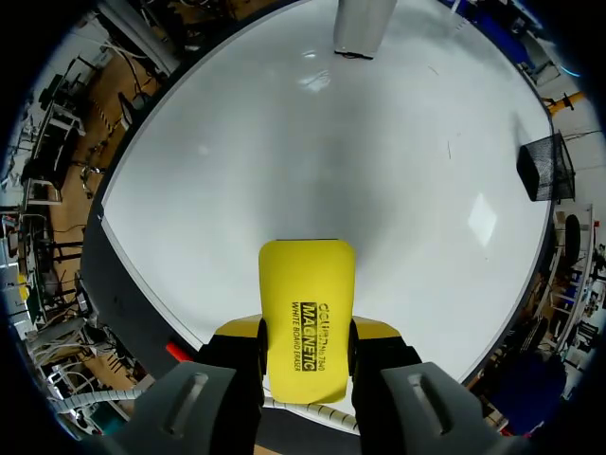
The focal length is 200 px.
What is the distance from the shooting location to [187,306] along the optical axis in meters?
0.17

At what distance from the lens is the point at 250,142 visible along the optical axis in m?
0.16

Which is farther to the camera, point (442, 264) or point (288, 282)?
point (442, 264)

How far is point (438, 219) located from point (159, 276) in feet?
0.97

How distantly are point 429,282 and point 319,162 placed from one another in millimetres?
155

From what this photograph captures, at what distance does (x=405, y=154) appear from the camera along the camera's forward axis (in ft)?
0.53

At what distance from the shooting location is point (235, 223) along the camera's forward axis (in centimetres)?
16.7

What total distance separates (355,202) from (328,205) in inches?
0.93

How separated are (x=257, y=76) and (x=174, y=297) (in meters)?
0.25

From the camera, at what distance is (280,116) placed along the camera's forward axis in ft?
0.54

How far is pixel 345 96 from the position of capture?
0.529 ft

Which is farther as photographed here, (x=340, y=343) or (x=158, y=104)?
(x=158, y=104)

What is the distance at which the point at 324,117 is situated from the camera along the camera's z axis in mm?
162

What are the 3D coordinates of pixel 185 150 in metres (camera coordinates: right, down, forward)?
(-0.127, -0.084, 0.166)

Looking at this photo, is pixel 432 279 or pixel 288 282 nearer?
pixel 288 282

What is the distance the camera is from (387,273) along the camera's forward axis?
16.7 centimetres

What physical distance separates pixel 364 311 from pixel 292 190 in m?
0.13

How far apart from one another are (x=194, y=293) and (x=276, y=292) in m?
0.13

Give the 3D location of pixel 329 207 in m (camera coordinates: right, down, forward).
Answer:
(0.018, -0.021, 0.165)

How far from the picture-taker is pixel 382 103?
161 millimetres

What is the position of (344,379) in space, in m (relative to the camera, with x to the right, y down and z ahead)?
(0.021, 0.086, 0.092)
